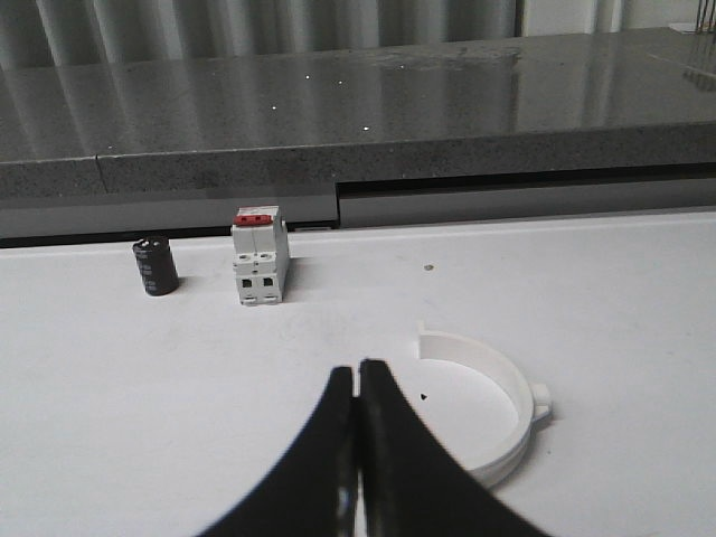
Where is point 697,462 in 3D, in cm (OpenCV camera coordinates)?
(18.8, 11.4, 30.5)

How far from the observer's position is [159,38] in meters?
1.06

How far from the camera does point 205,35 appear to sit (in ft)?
3.49

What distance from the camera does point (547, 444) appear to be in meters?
0.32

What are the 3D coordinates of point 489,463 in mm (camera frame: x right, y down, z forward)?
(70, 108, 289)

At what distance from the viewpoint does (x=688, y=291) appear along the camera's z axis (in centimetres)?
44.8

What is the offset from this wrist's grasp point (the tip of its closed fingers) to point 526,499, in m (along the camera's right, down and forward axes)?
(0.087, 0.096, 0.175)

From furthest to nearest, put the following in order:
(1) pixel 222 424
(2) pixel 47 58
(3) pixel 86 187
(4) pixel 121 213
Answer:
(2) pixel 47 58, (4) pixel 121 213, (3) pixel 86 187, (1) pixel 222 424

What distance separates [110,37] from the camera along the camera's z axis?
104.2cm

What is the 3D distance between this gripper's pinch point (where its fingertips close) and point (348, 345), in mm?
300

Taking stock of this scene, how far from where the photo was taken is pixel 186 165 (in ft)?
1.75

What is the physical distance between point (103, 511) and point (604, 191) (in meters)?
0.52

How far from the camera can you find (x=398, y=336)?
420 millimetres

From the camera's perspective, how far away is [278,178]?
541 mm

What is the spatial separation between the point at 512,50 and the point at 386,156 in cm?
49.2

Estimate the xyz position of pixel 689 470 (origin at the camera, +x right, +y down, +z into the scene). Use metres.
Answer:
(0.182, 0.116, 0.301)

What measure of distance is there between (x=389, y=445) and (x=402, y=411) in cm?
1.0

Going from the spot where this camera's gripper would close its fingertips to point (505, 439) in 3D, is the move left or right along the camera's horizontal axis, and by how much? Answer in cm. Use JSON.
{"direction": "right", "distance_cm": 8.6}

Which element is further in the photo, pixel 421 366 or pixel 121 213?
pixel 121 213

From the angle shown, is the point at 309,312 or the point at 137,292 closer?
the point at 309,312

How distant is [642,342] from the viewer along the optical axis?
39.6 centimetres

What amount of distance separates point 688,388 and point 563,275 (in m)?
0.15

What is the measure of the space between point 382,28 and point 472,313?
0.76 metres

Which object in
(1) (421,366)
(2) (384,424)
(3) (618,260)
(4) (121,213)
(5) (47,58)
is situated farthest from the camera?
(5) (47,58)

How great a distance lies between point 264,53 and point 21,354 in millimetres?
806

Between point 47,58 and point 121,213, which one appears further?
point 47,58

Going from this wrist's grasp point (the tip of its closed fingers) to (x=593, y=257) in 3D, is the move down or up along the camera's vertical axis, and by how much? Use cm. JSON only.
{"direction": "up", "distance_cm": 3.0}
